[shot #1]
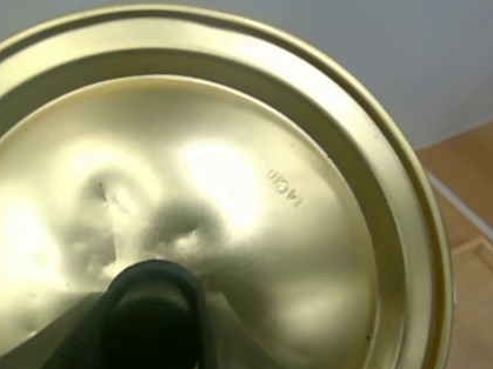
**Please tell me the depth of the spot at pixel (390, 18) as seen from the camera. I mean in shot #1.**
42.1 centimeters

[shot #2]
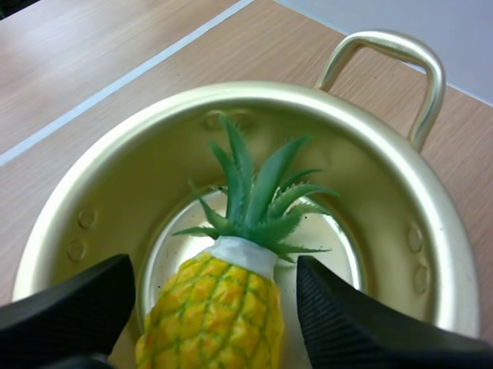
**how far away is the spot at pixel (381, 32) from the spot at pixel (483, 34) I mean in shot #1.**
15.9 centimeters

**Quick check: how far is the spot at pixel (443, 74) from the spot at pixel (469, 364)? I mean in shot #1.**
31.1 centimeters

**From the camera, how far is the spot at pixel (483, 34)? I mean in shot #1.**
51.7 centimeters

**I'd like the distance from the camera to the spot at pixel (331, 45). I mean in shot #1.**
40.9 centimeters

